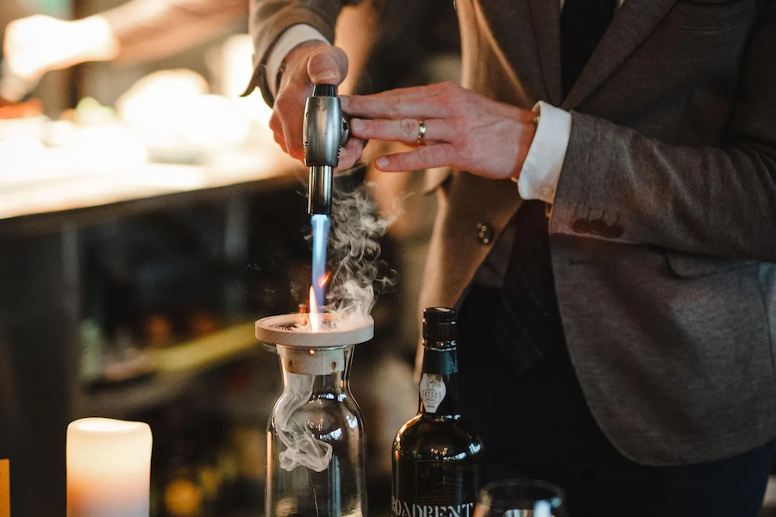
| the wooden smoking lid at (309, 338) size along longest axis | 94 millimetres |
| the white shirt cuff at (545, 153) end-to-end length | 90 millimetres |
